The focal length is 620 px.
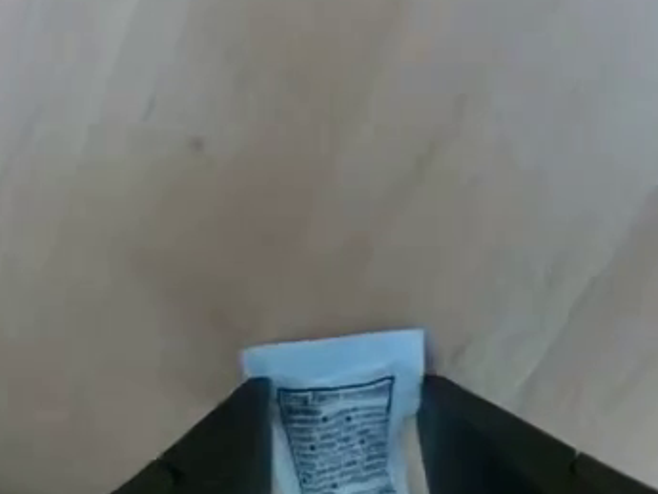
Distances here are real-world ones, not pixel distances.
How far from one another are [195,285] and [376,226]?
3.0 cm

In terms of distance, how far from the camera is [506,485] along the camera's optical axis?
0.242 feet

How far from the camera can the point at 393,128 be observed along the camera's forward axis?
0.09 meters

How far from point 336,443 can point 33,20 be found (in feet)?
0.25

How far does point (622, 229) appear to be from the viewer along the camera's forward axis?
0.10 m

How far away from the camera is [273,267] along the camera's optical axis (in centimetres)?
9.6

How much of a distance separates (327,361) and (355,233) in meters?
0.02

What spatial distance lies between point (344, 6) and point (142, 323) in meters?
0.06

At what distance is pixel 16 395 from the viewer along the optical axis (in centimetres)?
10.1

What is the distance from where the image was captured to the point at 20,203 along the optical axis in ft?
0.29

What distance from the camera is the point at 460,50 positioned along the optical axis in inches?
3.42

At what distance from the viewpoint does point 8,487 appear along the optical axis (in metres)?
0.11

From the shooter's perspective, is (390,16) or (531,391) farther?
(531,391)

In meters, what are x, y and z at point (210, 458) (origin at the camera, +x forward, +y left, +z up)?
(0.072, 0.014, -0.026)

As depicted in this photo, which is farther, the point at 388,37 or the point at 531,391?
the point at 531,391

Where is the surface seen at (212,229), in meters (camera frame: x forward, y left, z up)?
(0.093, 0.018, 0.003)

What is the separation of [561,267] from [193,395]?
0.208 feet

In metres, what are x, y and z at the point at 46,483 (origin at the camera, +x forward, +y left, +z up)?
(0.108, 0.052, -0.044)

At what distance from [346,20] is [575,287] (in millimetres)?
54

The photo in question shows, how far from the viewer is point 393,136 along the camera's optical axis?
0.09m
